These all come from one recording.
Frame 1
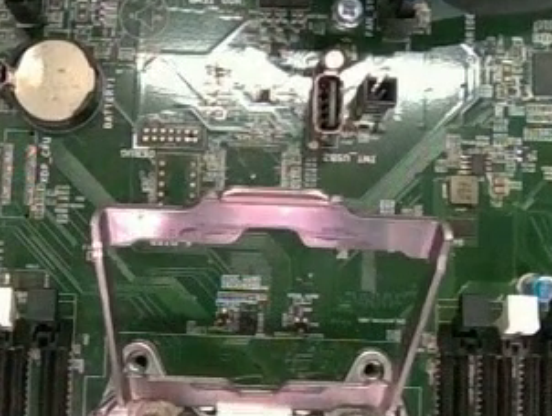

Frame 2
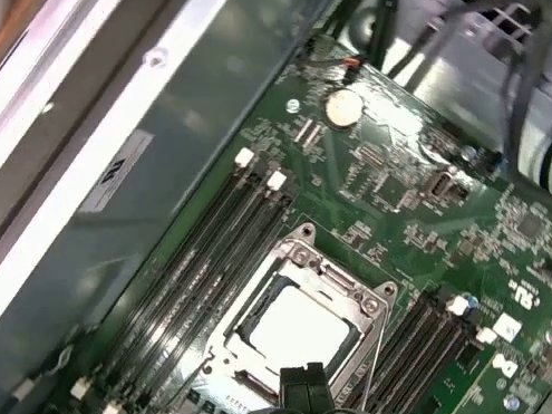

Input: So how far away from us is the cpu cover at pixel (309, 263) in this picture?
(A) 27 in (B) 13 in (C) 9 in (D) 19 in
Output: C
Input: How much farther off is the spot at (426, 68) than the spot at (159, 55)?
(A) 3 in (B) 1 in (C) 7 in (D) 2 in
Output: C
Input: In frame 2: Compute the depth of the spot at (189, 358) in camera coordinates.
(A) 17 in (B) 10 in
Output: B
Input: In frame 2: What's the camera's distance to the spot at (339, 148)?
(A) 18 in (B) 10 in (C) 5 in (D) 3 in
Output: B
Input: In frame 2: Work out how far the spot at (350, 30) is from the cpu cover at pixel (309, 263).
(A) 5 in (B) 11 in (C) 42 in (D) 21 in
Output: A
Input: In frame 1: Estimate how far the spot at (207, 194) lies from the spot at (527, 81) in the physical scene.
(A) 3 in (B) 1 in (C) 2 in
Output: A
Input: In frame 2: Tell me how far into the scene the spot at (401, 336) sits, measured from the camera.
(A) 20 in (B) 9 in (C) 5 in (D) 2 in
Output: B
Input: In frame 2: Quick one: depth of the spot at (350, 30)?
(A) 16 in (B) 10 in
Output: B
